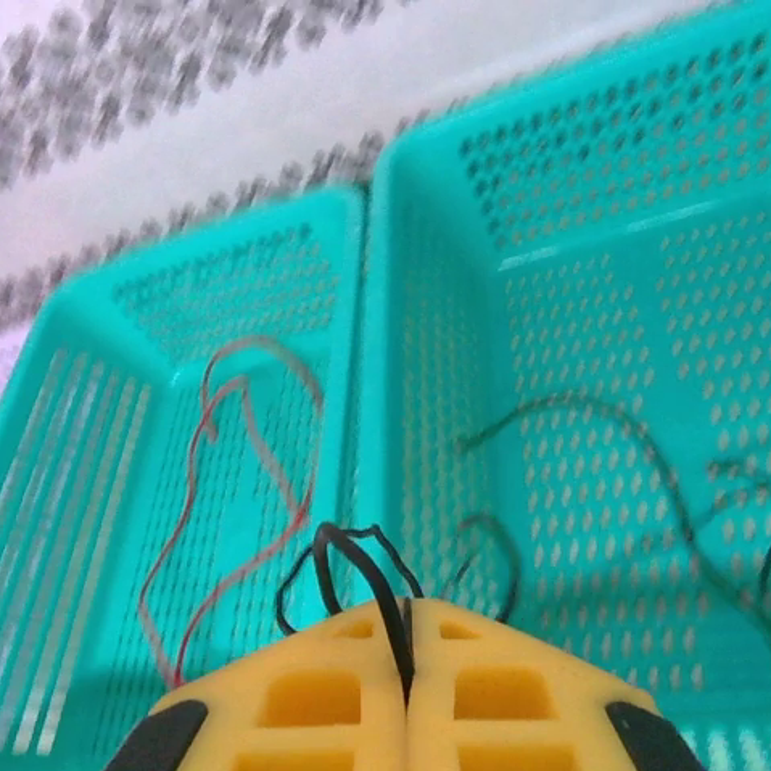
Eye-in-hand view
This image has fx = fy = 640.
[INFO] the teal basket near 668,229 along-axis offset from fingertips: 32.3 cm
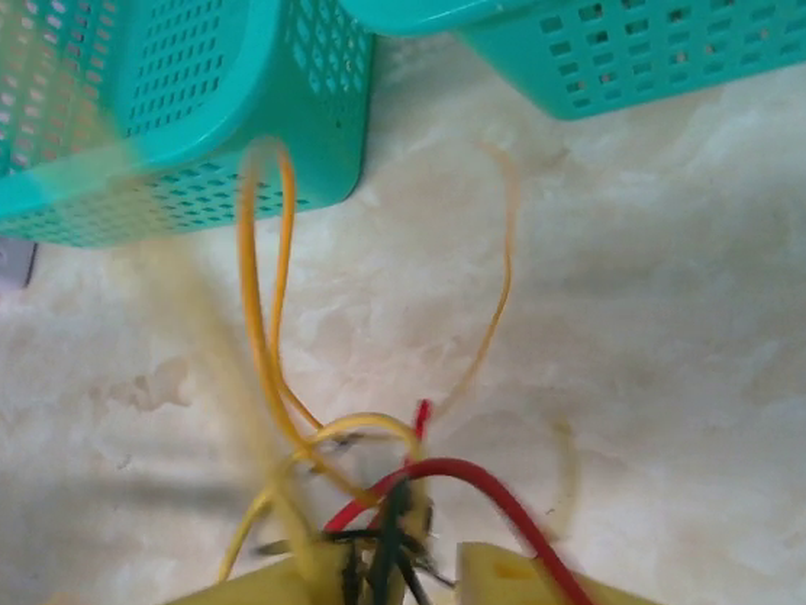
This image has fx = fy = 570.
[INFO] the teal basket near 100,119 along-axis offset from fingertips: 31.9 cm
